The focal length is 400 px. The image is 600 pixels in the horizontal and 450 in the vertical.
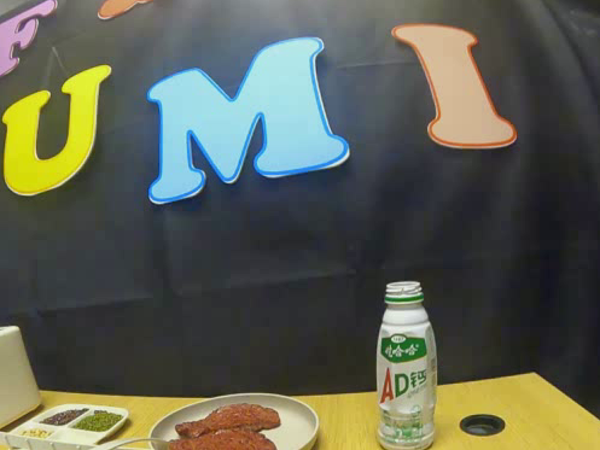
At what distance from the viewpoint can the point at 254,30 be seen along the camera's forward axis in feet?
2.22

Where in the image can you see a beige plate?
[298, 444]

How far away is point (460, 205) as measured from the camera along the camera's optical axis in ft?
1.93

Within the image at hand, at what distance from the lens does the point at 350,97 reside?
0.62 meters

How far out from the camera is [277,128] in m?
0.63

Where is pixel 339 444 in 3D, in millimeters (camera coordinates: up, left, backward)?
(-279, -48, -378)

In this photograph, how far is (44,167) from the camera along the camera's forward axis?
0.69 m

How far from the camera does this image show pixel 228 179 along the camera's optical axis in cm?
63.1

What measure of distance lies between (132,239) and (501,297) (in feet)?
2.05

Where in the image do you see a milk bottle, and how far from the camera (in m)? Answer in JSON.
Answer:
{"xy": [405, 369], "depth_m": 0.343}

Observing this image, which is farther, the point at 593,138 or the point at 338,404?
the point at 593,138

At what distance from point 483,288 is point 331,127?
1.232ft

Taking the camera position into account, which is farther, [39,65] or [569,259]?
[39,65]

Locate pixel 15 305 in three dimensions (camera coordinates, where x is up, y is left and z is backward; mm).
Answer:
(-155, 592, -654)

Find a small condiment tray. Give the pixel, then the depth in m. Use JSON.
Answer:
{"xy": [69, 425], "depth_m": 0.412}

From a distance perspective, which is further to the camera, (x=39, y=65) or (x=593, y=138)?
(x=39, y=65)

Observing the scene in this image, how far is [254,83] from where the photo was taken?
2.135 ft

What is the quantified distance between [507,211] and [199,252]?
504 mm

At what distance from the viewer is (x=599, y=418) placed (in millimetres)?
526

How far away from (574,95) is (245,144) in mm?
640
